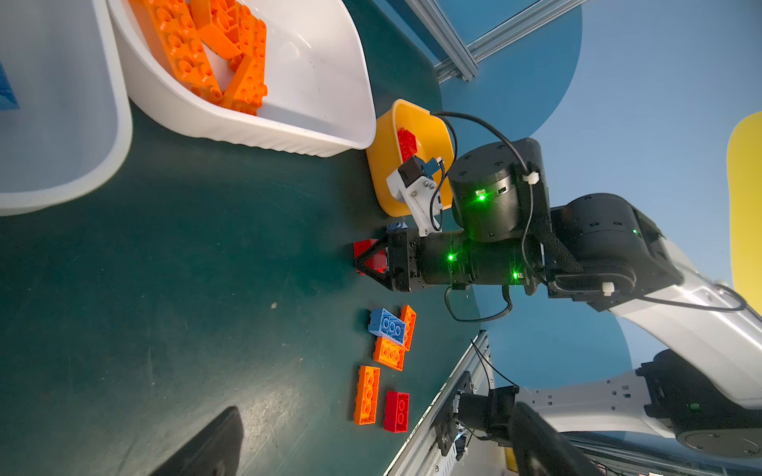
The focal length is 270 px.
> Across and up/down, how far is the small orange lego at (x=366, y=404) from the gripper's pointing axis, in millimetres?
left: 12 mm and down: 222 mm
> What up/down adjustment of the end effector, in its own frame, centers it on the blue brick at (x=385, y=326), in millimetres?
down: 166 mm
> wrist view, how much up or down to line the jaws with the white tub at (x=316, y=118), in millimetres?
up: 79 mm
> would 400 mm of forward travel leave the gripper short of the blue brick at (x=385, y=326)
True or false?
false
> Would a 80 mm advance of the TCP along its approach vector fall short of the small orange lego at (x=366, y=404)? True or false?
true
